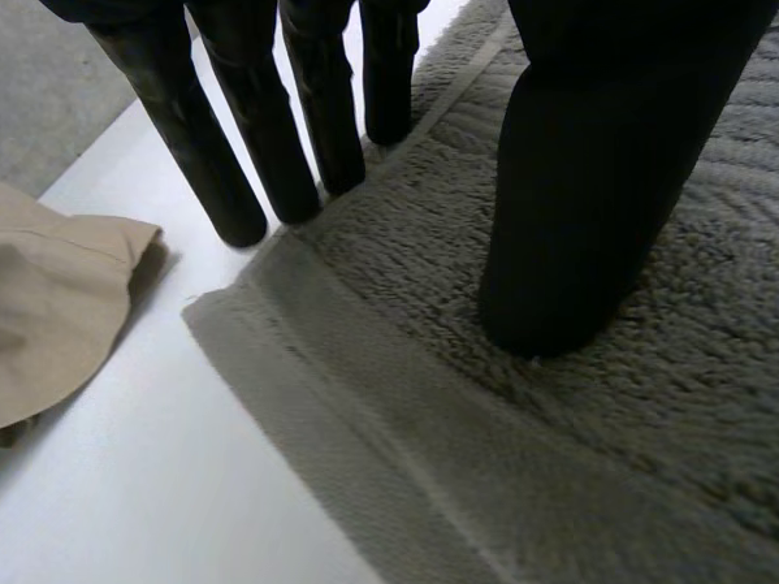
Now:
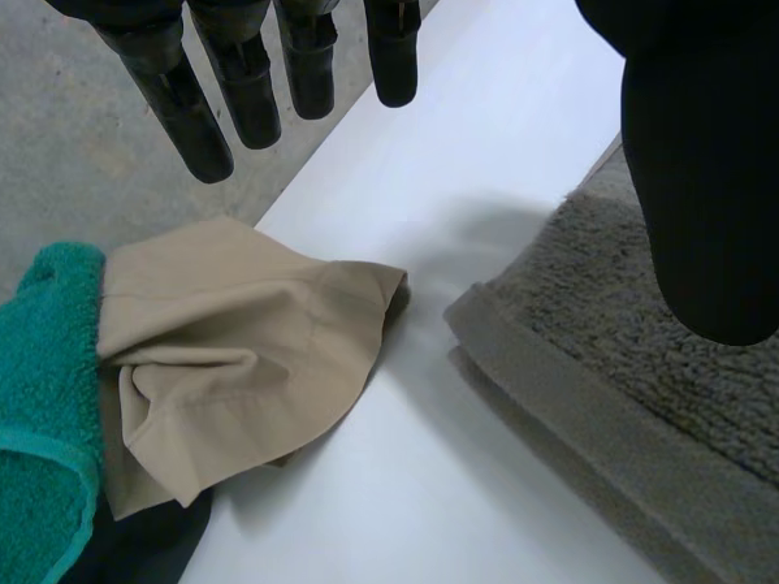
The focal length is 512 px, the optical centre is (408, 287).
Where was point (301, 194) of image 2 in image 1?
[96, 159]
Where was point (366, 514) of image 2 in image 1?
[87, 483]
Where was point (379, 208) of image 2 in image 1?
[164, 171]
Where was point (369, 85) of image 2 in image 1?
hidden
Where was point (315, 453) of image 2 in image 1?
[49, 427]
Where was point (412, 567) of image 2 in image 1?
[121, 530]
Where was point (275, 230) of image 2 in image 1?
[62, 199]
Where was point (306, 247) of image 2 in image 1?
[87, 213]
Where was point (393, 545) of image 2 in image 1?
[107, 511]
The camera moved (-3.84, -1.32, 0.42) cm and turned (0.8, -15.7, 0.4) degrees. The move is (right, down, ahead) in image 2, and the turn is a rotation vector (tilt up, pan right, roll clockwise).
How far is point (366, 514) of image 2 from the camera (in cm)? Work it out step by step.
In image 1: (87, 483)
Lens distortion: small
Corrected for the turn = (87, 483) rotated by (-0.8, 15.7, -0.4) degrees = (258, 469)
Disparity in x = 258 − 366 = -108 px
Pixels from centre = 258 − 408 = -150 px
Depth = (focal length × move right − pixels from centre × move ahead) ÷ disparity = (512 × (-3.84) − (-150) × 0.42) ÷ (-108) = (-1966.08 − (-63)) ÷ (-108) = -1903.08 ÷ (-108) = 17.6 cm
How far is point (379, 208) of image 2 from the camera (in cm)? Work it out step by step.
In image 1: (164, 171)
Lens distortion: small
Corrected for the turn = (164, 171) rotated by (-0.8, 15.7, -0.4) degrees = (319, 189)
Disparity in x = 319 − 379 = -60 px
Pixels from centre = 319 − 408 = -89 px
Depth = (focal length × move right − pixels from centre × move ahead) ÷ disparity = (512 × (-3.84) − (-89) × 0.42) ÷ (-60) = (-1966.08 − (-37.38)) ÷ (-60) = -1928.7 ÷ (-60) = 32.1 cm
